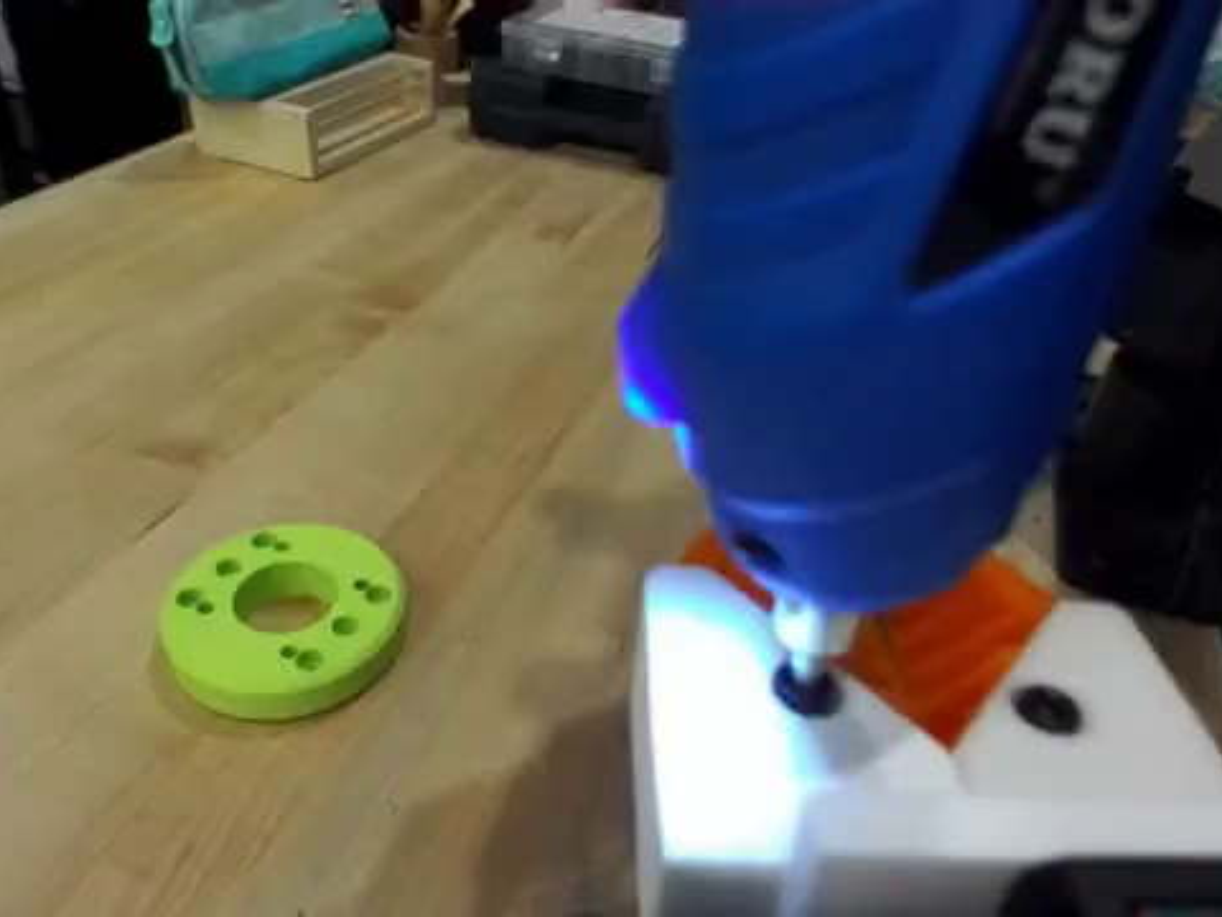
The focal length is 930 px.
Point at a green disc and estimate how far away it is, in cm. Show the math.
Pixel: (255, 673)
Opposite edges: (161, 622), (403, 622)
Size in pixels = 403 - 161 = 242 px
Physical size ≈ 8.7 cm
Depth = focal length × physical size / size in pixels = 930 × 8.7 / 242 = 33.4 cm
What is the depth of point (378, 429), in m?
0.48
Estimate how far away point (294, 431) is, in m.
0.47
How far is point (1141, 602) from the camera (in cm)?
41.8
